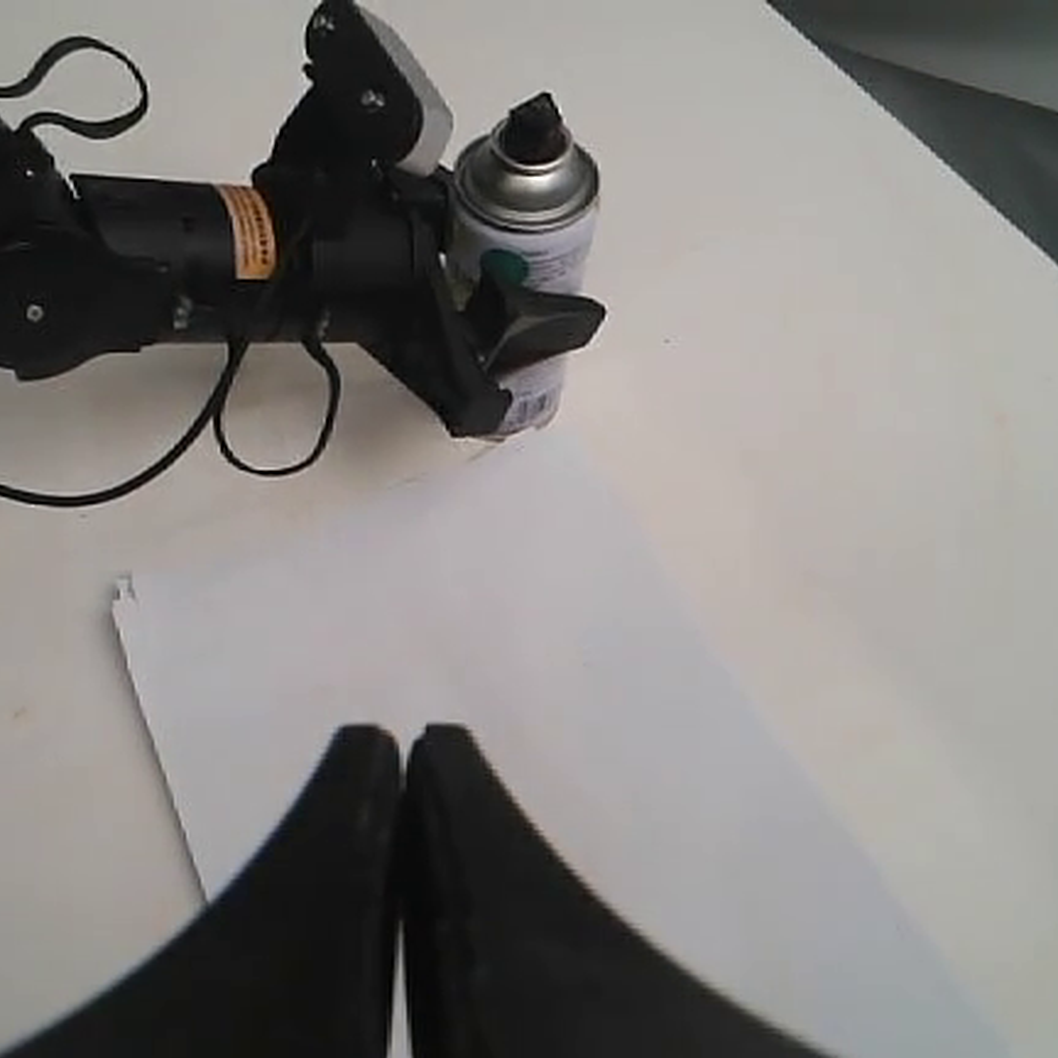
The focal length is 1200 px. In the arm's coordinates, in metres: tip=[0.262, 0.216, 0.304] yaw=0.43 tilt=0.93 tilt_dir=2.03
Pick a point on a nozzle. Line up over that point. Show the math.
Nozzle: at (535, 118)
Going straight down, the gripper lands: below the image
Error right in the image ≈ 0.052 m
Error up in the image ≈ 0.348 m
Image right, in the arm's axes = (cos(yaw), sin(yaw)) = (cos(0.43), sin(0.43)) = (0.909, 0.417)
Image up, in the arm's axes = (-sin(yaw), cos(yaw)) = (-0.417, 0.909)
Move = error right × image right + error up × image up = 0.052 × (0.909, 0.417) + 0.348 × (-0.417, 0.909) = (-0.098, 0.338) m
Goal = tip + move = (0.262, 0.216) + (-0.098, 0.338) = (0.164, 0.554) m
Distance to move = √((-0.098)² + 0.338²) = 0.352 m
Already lined up (within 0.02 m)? 0.352 ≥ 0.02, so no
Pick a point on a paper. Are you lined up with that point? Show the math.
Paper: at (559, 664)
Going straight down, the gripper lands: below the image
Error right in the image ≈ 0.065 m
Error up in the image ≈ 0.188 m
Image right, in the arm's axes = (cos(yaw), sin(yaw)) = (cos(0.43), sin(0.43)) = (0.909, 0.417)
Image up, in the arm's axes = (-sin(yaw), cos(yaw)) = (-0.417, 0.909)
Move = error right × image right + error up × image up = 0.065 × (0.909, 0.417) + 0.188 × (-0.417, 0.909) = (-0.019, 0.198) m
Goal = tip + move = (0.262, 0.216) + (-0.019, 0.198) = (0.243, 0.414) m
Distance to move = √((-0.019)² + 0.198²) = 0.199 m
Lined up (within 0.02 m)? 0.199 ≥ 0.02, so no
